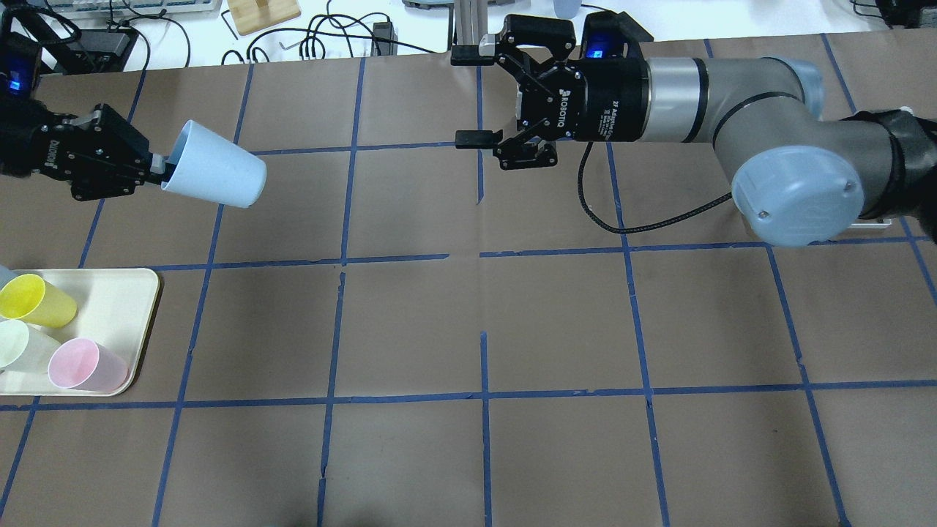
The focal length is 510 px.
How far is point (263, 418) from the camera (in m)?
0.791
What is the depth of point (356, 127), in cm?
101.1
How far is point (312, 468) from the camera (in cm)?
75.3
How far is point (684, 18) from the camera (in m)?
1.190
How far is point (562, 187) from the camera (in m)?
0.932
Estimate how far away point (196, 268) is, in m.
0.904
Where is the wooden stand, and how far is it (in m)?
(248, 16), 1.260 m
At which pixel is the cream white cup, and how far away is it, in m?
(23, 347), 0.777 m
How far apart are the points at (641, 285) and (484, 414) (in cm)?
33.2
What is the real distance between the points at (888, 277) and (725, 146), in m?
0.632
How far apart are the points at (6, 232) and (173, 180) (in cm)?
73.1
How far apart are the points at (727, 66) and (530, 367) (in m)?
0.504
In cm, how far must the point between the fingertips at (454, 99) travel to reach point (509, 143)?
6.9
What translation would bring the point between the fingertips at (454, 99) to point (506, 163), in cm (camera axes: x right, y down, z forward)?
5.2, 5.2, 4.3
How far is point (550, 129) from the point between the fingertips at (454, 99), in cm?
9.6
